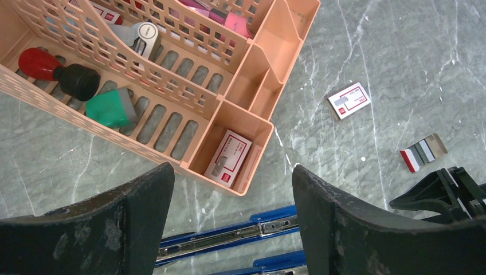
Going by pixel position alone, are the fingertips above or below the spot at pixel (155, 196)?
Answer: above
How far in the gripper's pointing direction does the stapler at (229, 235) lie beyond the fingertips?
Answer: about 1.5 centimeters
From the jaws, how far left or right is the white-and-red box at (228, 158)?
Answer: 1.2 centimeters to the left
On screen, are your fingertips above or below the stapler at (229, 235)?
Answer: above
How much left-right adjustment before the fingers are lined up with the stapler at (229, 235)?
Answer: 0.9 centimeters to the left
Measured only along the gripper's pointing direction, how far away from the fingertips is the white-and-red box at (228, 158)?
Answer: about 10.2 centimeters
